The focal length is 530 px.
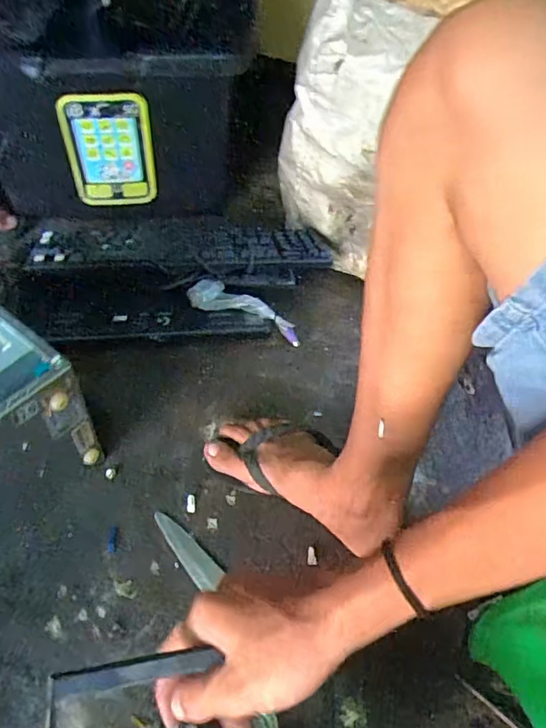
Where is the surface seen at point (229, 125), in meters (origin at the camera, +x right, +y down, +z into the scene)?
(-0.069, -0.380, 0.841)

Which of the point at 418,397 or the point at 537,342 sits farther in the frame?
the point at 418,397

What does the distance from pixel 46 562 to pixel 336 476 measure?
32.6 cm

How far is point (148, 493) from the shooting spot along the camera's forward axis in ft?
2.043

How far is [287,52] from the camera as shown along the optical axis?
1289mm

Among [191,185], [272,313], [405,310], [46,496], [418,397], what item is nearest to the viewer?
[405,310]

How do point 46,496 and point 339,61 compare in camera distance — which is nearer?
point 46,496

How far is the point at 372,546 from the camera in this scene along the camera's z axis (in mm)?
558

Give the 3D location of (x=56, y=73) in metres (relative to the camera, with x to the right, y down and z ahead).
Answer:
(-0.291, -0.391, 0.710)

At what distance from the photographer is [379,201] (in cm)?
39.0

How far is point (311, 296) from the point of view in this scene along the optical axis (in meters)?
0.812

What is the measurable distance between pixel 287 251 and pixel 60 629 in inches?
22.29

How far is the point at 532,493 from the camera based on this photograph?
0.264 metres

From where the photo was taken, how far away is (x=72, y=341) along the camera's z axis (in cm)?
70.3

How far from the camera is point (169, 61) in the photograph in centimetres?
73.5

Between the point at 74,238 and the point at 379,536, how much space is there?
591mm

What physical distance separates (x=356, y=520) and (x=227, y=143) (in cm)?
63.5

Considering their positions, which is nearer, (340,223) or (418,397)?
(418,397)

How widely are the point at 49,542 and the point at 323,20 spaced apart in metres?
0.696

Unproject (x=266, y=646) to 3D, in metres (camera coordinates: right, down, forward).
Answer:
(-0.004, 0.152, 0.285)

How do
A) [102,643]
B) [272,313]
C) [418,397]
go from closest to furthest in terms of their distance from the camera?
[418,397] → [102,643] → [272,313]

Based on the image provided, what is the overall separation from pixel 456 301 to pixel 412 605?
0.205 m

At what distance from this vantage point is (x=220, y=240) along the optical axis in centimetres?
78.2
